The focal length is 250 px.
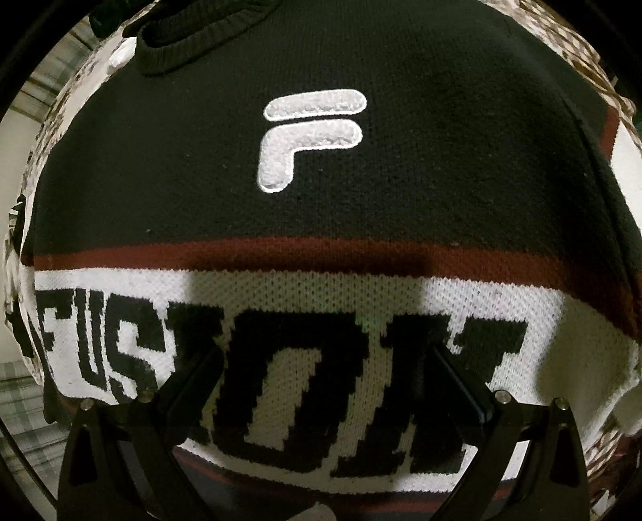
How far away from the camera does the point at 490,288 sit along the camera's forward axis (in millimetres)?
90

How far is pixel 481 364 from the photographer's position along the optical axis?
0.296 ft

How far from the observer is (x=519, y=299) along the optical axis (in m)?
0.086

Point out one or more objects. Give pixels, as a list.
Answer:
- knit sweater [321,168]
- ribbed collar [192,44]
- brown-and-white patterned cloth [569,48]
